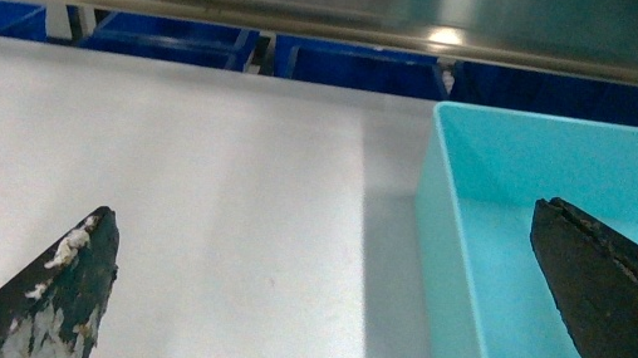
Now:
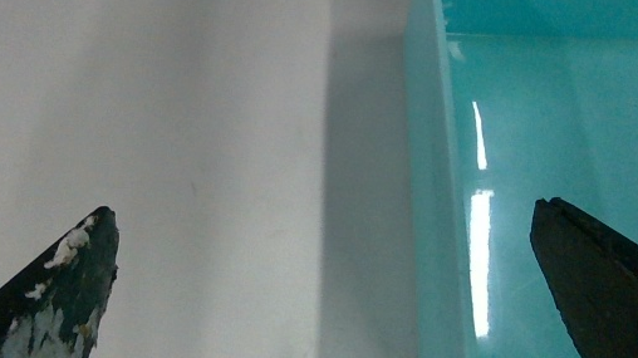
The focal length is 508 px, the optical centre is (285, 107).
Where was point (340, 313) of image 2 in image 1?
out of view
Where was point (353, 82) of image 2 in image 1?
[381, 223]
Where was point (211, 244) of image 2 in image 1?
[285, 322]
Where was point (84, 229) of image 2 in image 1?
on the gripper
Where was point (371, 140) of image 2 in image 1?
[395, 262]
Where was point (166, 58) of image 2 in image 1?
[248, 193]
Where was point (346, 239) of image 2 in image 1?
[381, 327]
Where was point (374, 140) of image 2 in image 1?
[398, 263]
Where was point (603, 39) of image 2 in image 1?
hidden
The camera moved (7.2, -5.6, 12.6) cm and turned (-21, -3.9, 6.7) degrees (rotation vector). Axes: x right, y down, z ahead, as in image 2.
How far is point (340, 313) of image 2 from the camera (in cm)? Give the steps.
In image 1: out of view, so can't triangulate
Estimated depth: about 23.4 cm
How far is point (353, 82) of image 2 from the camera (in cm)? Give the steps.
In image 1: (381, 223)
Lens distortion: small
With the camera's turn undone = (381, 223) rotated by (21, 3.9, -6.7) degrees = (418, 21)
Shift in x = 418 - 353 = 65 px
Pixels from centre = 418 - 285 = 133 px
Depth = (focal length * move right - pixels from centre * move ahead) / shift = (508 * 7.2 - 133 * 12.6) / 65 = (3657.6 - 1675.8) / 65 = 1981.8 / 65 = 30.5 cm
